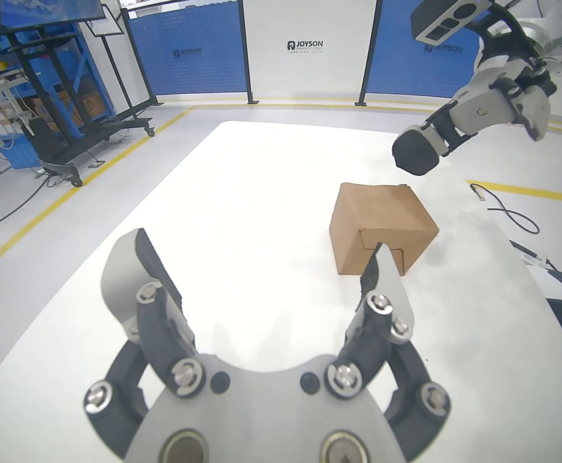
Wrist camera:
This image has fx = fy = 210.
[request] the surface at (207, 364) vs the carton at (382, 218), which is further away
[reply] carton at (382, 218)
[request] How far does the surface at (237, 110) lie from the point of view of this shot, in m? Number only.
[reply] 2.703
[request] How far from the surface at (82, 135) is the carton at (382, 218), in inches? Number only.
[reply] 107.6
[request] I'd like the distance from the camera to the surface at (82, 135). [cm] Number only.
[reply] 191.3
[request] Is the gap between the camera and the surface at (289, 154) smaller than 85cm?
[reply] yes
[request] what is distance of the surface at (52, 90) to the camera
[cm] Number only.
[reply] 175.7
